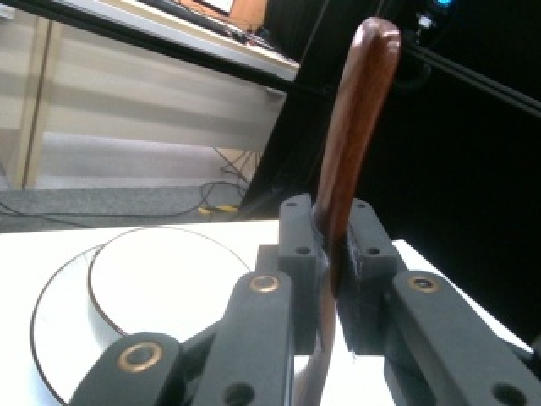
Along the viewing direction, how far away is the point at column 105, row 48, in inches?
48.4 in
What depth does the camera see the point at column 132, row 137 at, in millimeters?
1511 mm
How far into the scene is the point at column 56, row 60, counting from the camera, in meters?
1.153 m
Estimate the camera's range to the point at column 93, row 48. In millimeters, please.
1208 mm
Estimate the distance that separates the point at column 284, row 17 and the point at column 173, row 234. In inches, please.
81.8 in
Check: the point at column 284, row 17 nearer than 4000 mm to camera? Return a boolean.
True
